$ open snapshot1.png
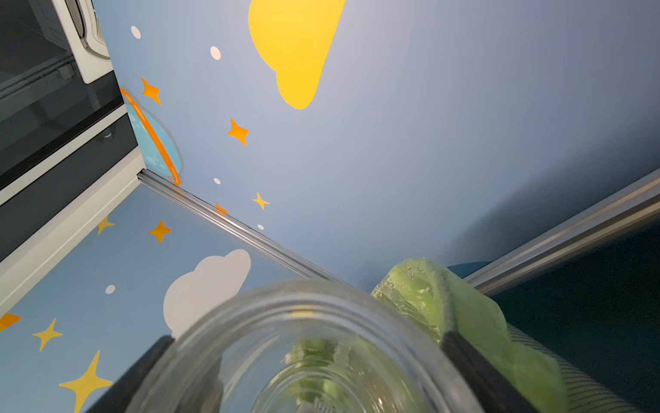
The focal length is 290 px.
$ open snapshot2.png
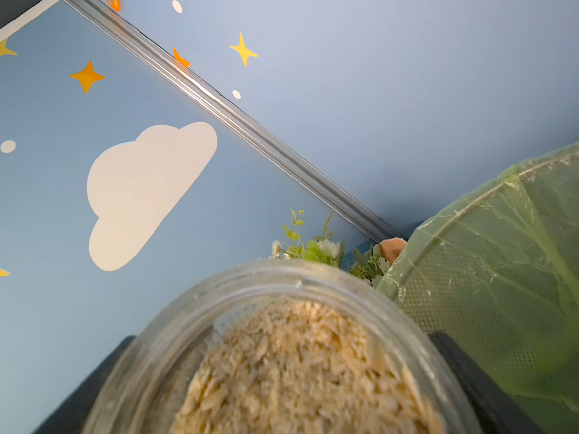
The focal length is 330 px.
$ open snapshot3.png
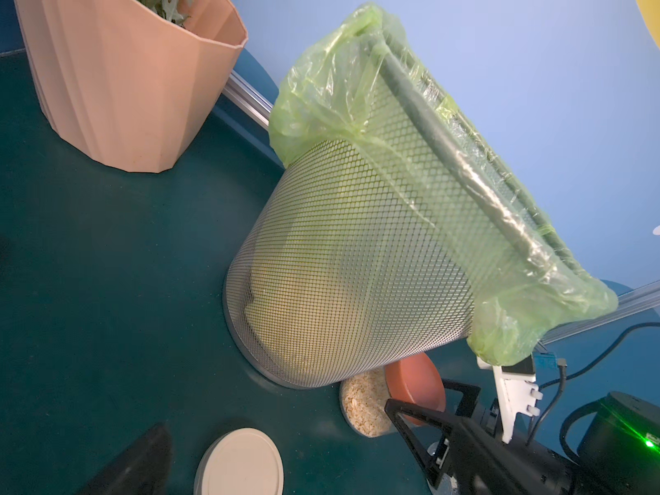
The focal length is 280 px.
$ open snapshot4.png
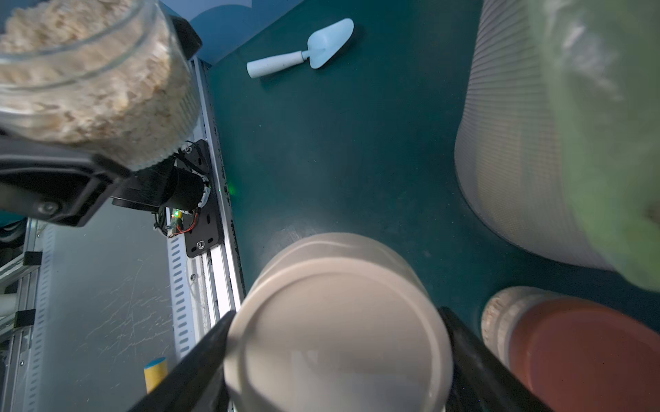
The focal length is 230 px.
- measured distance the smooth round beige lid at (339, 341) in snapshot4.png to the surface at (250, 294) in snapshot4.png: 0.03 m
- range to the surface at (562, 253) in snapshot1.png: 0.45 m
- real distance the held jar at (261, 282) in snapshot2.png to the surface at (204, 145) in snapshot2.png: 0.60 m
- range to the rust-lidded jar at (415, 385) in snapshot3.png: 0.30 m
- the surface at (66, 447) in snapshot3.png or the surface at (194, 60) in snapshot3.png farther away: the surface at (194, 60) in snapshot3.png
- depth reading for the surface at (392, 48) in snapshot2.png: 0.40 m
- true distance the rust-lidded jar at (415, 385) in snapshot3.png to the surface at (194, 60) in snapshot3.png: 0.37 m
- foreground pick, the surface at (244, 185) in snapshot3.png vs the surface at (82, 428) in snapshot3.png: the surface at (82, 428) in snapshot3.png
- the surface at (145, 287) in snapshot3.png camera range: 0.27 m
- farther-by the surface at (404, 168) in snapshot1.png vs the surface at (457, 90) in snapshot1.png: 0.12 m
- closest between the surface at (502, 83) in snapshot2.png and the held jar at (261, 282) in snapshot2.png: the held jar at (261, 282) in snapshot2.png
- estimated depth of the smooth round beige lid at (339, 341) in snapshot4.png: 0.08 m
